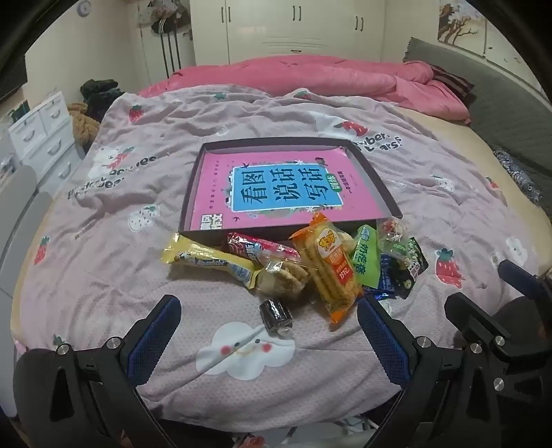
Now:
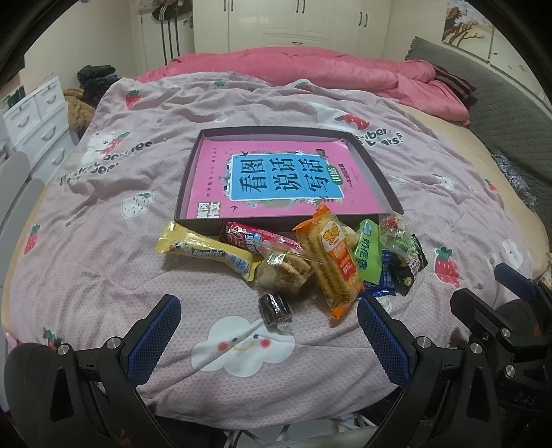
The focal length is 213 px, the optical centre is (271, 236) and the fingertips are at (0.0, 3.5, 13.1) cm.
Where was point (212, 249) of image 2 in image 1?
[215, 259]
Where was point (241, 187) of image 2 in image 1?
[242, 198]
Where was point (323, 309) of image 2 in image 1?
[322, 314]
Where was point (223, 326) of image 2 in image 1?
[226, 331]
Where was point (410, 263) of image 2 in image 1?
[409, 266]
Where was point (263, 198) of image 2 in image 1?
[263, 209]
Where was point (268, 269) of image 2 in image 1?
[267, 276]
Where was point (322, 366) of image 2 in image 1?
[323, 369]
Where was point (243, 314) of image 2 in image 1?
[245, 320]
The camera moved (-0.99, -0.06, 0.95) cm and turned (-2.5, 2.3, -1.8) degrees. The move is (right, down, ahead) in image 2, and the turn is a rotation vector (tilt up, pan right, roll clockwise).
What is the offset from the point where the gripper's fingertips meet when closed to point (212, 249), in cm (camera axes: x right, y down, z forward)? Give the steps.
Match in image 1: (215, 259)
Lens distortion: small
Corrected for the turn = (215, 259) rotated by (2.5, -2.3, 1.8) degrees = (205, 248)
Parallax in x = 205 - 212 = -7 px, too small to triangulate
Depth ≈ 21.1 cm
Right of the camera ≈ -6.0 cm
Down from the camera ≈ 1.4 cm
Offset = (right, down, depth) - fingertips = (-6.0, 1.4, 21.1) - (0.0, 3.5, 13.1) = (-6.0, -2.1, 8.0) cm
Between the fingers? no
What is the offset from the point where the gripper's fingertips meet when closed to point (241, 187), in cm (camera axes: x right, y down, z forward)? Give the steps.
Match in image 1: (242, 198)
Lens distortion: small
Corrected for the turn = (242, 198) rotated by (2.5, -2.3, 1.8) degrees = (234, 187)
Parallax in x = 234 - 241 = -7 px, too small to triangulate
Depth ≈ 30.2 cm
Right of the camera ≈ -4.4 cm
Down from the camera ≈ -7.1 cm
Offset = (right, down, depth) - fingertips = (-4.4, -7.1, 30.2) - (0.0, 3.5, 13.1) = (-4.4, -10.6, 17.1) cm
Between the fingers? no
